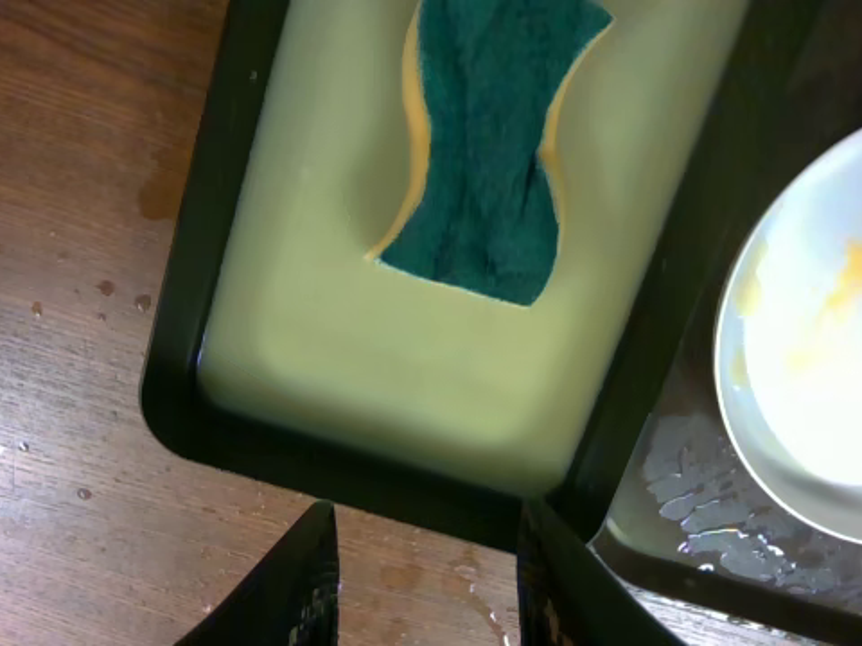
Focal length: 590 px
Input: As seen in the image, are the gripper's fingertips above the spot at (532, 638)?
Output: yes
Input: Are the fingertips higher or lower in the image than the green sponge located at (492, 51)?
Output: lower
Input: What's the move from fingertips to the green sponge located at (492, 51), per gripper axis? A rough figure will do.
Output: right by 1 inch, up by 3 inches and forward by 6 inches
